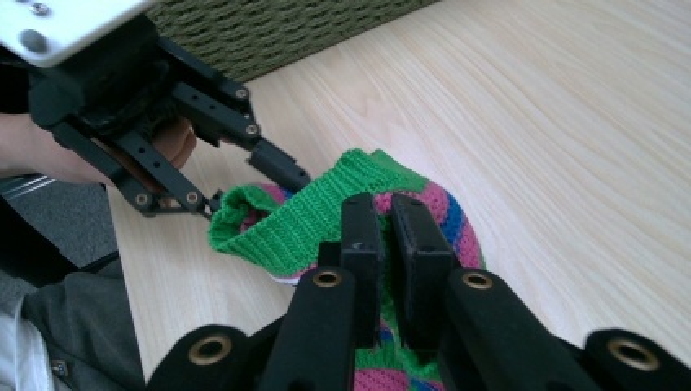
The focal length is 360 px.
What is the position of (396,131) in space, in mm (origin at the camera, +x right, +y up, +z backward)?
(46, 56, -312)

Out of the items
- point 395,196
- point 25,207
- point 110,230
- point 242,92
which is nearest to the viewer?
point 395,196

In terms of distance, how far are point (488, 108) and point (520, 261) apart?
141 millimetres

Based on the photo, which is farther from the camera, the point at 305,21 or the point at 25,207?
the point at 25,207

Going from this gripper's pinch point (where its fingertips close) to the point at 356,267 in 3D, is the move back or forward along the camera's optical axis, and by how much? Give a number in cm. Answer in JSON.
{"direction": "back", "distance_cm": 3.6}

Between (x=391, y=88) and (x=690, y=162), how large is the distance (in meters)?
0.240

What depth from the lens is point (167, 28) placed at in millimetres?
294

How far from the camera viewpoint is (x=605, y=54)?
0.329m

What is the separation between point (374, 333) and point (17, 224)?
0.561 m

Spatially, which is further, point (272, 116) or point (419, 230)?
point (272, 116)

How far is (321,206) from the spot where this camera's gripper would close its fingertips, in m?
0.027

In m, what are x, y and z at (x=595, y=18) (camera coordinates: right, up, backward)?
(0.252, 0.177, -0.353)

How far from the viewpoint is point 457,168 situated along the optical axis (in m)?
0.287

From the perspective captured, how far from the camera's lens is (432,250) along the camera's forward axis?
0.247 feet

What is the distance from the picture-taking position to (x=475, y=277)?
7.1 centimetres

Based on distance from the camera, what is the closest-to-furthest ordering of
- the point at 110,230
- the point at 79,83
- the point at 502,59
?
the point at 79,83, the point at 502,59, the point at 110,230

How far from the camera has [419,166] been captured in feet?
0.957

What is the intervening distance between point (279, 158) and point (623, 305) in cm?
23.4

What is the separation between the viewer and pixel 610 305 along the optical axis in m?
0.225

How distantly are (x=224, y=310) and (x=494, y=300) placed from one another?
0.750ft

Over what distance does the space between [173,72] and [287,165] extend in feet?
0.271

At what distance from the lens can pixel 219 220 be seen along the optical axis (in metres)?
0.168

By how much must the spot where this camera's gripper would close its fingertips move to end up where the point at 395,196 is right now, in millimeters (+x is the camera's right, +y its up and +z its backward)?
(7, 6, 0)

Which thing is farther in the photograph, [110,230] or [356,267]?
[110,230]

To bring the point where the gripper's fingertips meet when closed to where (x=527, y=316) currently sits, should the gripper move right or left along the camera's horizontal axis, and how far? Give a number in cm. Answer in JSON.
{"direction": "right", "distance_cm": 2.2}

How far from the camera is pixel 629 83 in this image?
12.16 inches

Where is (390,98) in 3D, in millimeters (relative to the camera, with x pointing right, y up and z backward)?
(42, 91, -332)
